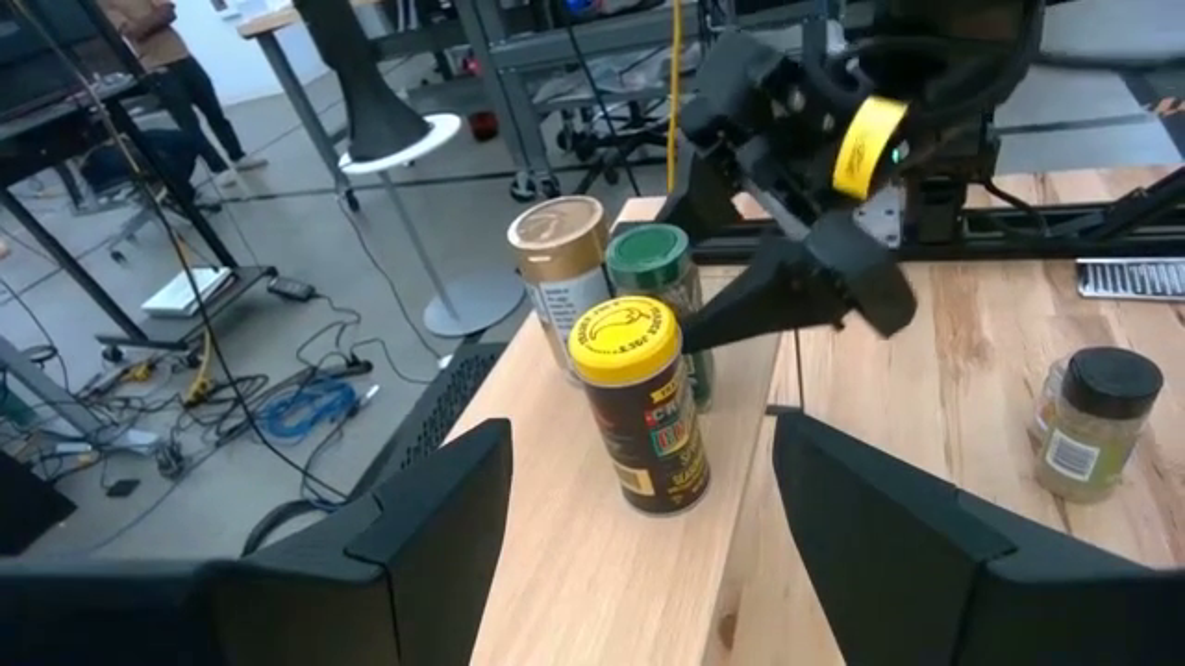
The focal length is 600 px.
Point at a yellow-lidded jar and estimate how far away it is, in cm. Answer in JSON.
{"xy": [623, 341], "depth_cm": 25.4}
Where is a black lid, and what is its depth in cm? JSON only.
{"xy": [1113, 382], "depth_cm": 35.3}
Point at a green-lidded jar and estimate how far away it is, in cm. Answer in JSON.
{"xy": [652, 267], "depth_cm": 29.7}
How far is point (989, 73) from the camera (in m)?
0.254
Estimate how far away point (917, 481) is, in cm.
7.4
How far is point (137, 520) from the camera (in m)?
1.811
